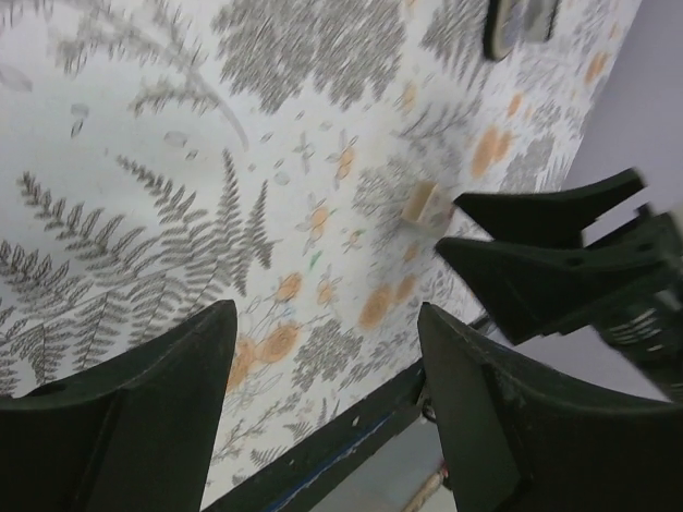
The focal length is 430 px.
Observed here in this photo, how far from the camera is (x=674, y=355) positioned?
0.265 meters

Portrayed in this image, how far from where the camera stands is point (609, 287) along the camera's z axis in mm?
233

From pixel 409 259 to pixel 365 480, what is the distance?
0.327 m

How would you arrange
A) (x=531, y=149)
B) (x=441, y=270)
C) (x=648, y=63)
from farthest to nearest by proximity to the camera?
(x=648, y=63) → (x=531, y=149) → (x=441, y=270)

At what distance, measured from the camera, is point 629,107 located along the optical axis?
65.0 cm

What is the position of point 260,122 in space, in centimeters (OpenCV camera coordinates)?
(-3.5, -5.7, 18.3)

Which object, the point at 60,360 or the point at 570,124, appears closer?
the point at 60,360

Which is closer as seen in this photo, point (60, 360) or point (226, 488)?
point (60, 360)

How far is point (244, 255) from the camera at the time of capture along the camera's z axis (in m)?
0.208

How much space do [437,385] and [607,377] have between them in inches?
30.38

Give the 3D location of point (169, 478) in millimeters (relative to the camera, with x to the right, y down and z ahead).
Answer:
(-37, 47, 89)

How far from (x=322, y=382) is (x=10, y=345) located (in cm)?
22.3

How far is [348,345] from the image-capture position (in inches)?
13.14

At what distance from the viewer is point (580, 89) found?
53.5cm

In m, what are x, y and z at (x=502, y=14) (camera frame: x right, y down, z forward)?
(0.108, -0.162, 0.288)

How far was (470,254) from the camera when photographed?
26.8 centimetres

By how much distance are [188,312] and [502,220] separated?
24.0cm

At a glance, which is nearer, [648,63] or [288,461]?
[288,461]

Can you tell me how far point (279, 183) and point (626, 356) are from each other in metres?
0.255

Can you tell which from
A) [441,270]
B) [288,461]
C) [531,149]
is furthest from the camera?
[531,149]

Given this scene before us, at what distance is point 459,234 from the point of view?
16.57 inches

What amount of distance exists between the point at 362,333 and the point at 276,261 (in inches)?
5.55

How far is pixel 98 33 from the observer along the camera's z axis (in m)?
0.124
